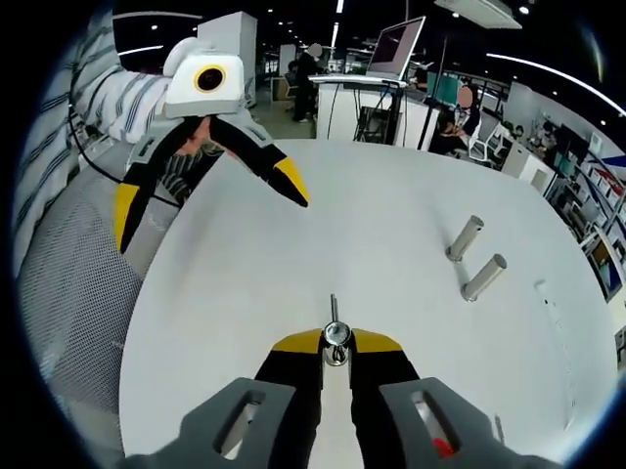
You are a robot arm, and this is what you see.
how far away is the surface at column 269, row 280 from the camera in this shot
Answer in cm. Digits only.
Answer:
20.2
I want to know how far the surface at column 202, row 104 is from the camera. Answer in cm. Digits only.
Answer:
13.2
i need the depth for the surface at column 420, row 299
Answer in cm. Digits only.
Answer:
19.6
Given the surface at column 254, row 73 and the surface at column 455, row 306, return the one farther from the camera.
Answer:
surface at column 254, row 73
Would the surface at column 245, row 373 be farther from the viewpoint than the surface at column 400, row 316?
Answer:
no
